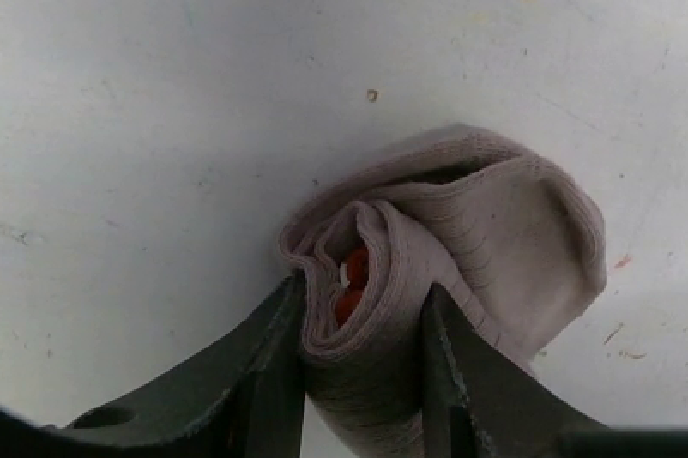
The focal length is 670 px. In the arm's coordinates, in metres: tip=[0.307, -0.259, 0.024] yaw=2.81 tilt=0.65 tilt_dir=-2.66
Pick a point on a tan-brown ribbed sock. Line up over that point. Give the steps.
Tan-brown ribbed sock: at (470, 213)
Spot straight below the gripper: (367, 296)
Offset right in the picture ~ 0.022 m
Offset up in the picture ~ 0.018 m
Picture right, in the arm's axes = (cos(yaw), sin(yaw)) = (cos(2.81), sin(2.81)) = (-0.946, 0.326)
Picture up, in the arm's axes = (-sin(yaw), cos(yaw)) = (-0.326, -0.946)
Move = offset right * picture right + offset up * picture up = 0.022 * (-0.946, 0.326) + 0.018 * (-0.326, -0.946) = (-0.027, -0.010) m
Target = tip + move = (0.307, -0.259) + (-0.027, -0.010) = (0.280, -0.269) m
Distance to move = sqrt((-0.027)**2 + (-0.010)**2) = 0.029 m
Lined up already (within 0.02 m)? 0.029 >= 0.02, so no
